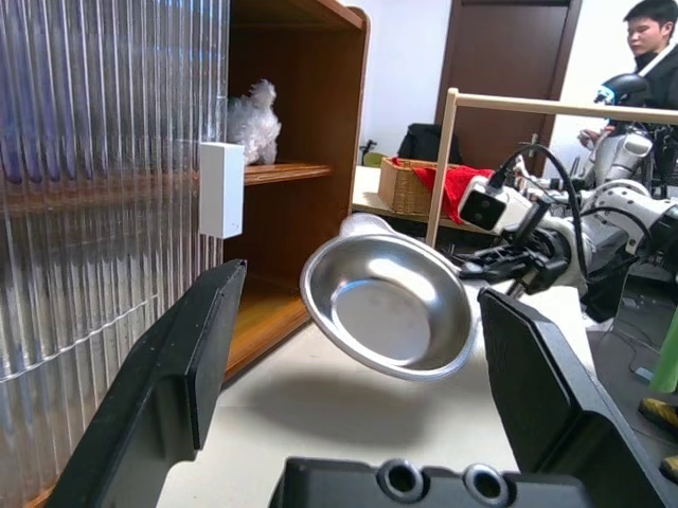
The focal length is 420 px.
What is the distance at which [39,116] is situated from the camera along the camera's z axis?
17.8cm

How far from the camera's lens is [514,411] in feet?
0.288

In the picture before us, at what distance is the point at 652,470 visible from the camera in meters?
0.061

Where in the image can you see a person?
(652, 43)

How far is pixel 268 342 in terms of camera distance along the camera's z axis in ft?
1.287

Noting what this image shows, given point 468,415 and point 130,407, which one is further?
point 468,415

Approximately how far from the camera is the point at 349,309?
337mm

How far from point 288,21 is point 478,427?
16.15 inches

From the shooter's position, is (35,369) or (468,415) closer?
(35,369)

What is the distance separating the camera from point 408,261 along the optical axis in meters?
0.367

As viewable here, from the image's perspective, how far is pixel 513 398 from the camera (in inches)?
3.48

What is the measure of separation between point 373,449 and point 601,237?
28.2cm

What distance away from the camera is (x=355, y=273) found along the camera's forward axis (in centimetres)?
36.2

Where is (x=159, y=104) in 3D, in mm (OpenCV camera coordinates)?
(-100, -84, 231)

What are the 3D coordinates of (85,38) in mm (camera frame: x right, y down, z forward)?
(-116, -99, 188)

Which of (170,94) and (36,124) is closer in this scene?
(36,124)

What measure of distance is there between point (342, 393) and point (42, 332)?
230 millimetres
